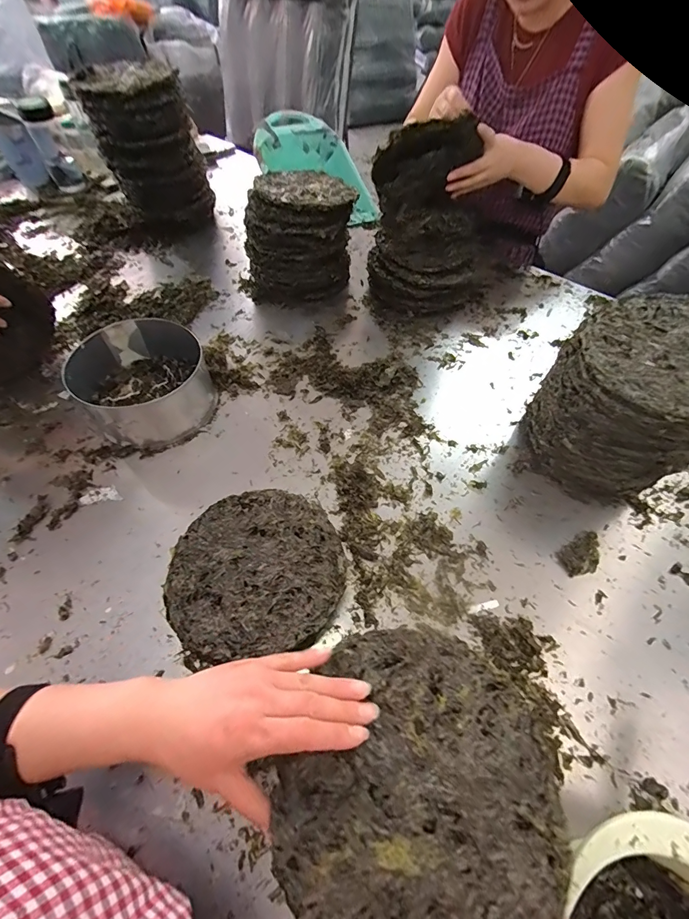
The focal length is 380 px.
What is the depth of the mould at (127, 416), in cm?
58.6
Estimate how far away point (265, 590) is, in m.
0.438
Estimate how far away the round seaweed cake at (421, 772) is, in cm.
26.7
